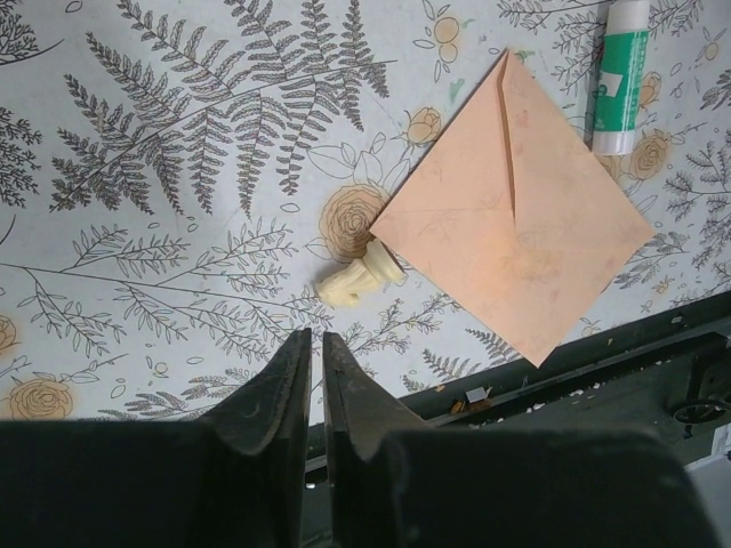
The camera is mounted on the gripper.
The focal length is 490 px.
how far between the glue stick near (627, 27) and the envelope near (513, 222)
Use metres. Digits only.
0.107
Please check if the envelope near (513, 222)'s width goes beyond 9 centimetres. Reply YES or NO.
YES
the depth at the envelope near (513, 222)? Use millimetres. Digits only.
273
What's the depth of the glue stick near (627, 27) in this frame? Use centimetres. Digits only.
23.9
